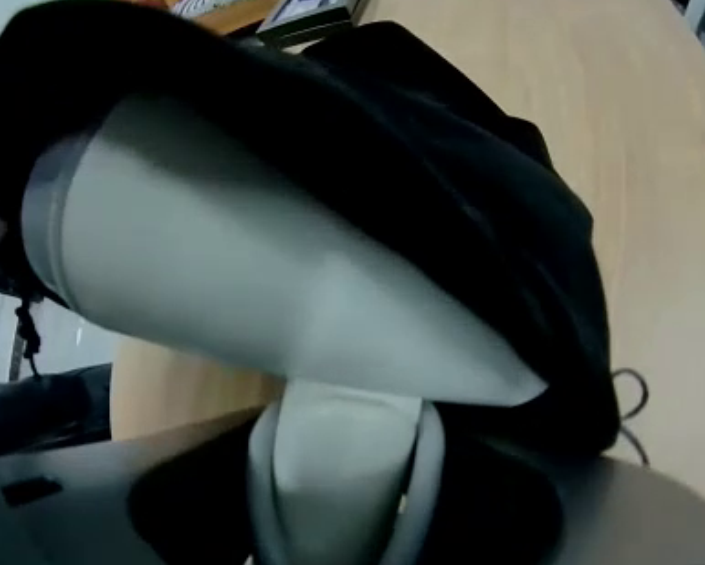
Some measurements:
* **depth at the surface at (442, 44):** 18.4 centimetres
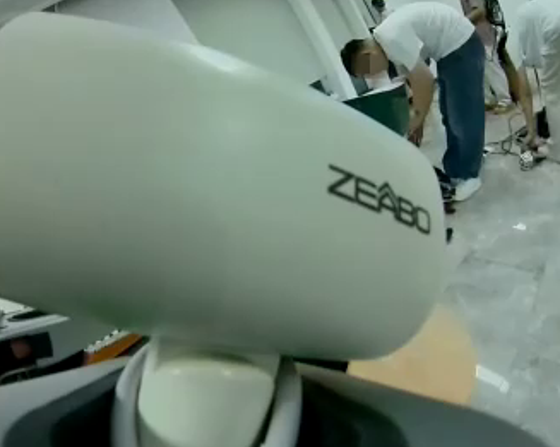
* **depth at the hair dryer @ (173, 194):** 5.3 centimetres
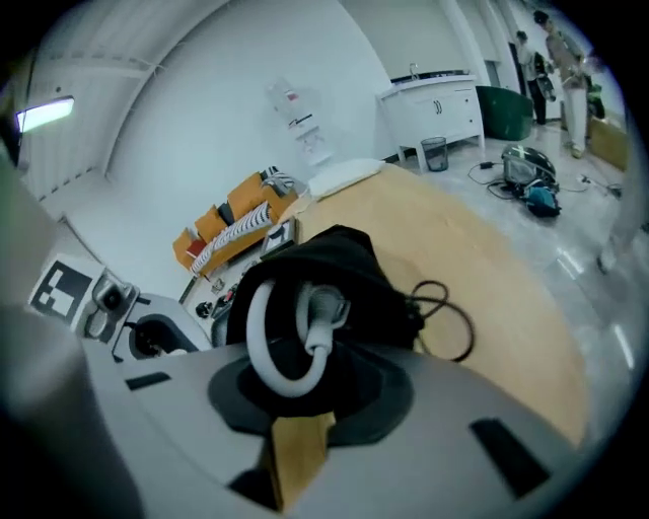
* **depth at the black drawstring @ (451, 317):** 13.6 centimetres
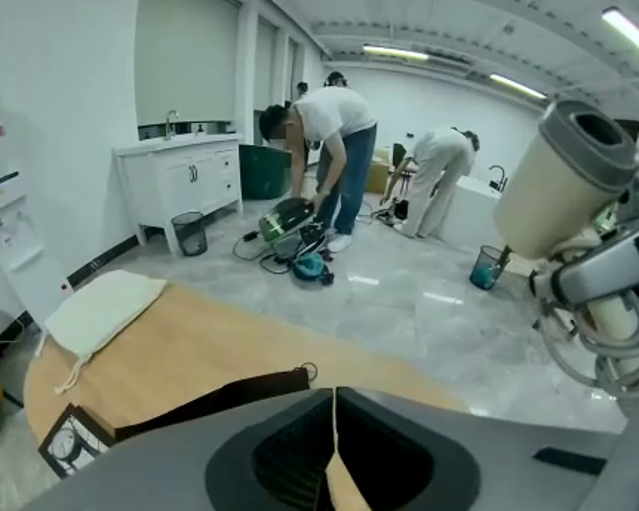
* **depth at the bag @ (212, 399):** 30.3 centimetres
